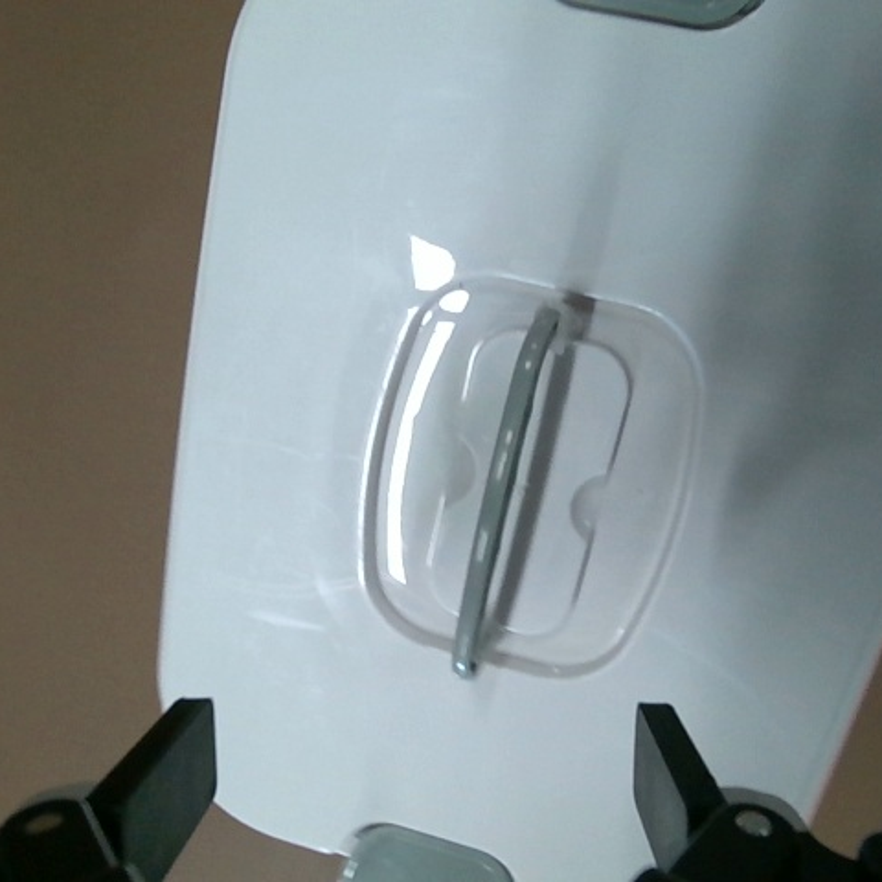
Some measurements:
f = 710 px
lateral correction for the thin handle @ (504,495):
Right
